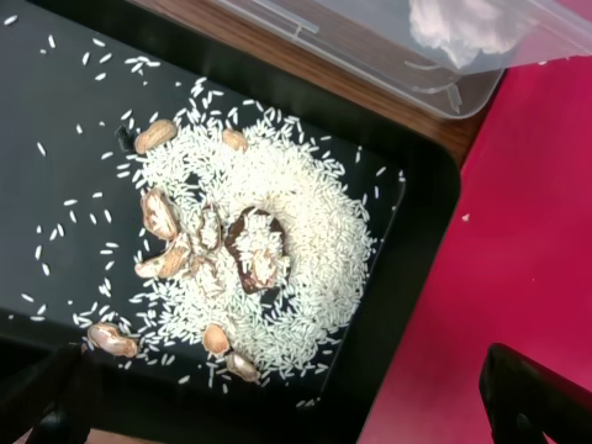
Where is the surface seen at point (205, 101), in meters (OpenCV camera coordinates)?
(-0.047, -0.062, 0.207)

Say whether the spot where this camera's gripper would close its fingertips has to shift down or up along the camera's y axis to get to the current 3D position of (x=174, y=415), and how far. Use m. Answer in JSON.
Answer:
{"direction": "down", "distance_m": 0.070}

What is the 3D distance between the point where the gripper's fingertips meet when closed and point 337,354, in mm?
161

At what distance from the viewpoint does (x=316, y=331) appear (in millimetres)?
240

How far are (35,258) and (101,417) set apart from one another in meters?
0.086

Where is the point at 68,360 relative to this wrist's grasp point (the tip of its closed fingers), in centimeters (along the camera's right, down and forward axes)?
(-4.6, -0.5, -1.2)

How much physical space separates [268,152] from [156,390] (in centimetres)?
14.7

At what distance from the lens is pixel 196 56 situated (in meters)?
0.185

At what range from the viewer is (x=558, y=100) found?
0.830 ft

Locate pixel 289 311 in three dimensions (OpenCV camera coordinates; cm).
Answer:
(-0.4, 5.2, 23.5)

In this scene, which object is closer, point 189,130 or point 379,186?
point 189,130

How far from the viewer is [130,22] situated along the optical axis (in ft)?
0.575

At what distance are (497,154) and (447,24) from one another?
0.091m

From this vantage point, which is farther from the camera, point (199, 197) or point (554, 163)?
point (554, 163)

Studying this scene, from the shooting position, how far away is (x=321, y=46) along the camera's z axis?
214 mm

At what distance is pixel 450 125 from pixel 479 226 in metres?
0.066

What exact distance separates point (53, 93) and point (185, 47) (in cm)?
7.1

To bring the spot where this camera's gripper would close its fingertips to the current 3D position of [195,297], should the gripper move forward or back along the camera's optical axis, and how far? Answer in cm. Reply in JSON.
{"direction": "forward", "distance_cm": 12.6}

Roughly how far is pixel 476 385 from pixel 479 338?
0.035 meters

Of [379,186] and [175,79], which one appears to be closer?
[175,79]

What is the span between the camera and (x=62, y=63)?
7.52 inches

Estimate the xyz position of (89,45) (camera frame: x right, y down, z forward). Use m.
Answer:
(-0.100, -0.086, 0.192)

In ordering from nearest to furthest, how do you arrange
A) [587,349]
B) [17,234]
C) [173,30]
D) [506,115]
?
1. [173,30]
2. [17,234]
3. [506,115]
4. [587,349]

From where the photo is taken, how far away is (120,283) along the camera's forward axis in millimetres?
212

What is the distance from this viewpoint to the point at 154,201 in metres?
0.206

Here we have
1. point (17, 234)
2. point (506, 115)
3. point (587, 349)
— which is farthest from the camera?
point (587, 349)

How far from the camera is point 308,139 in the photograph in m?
0.222
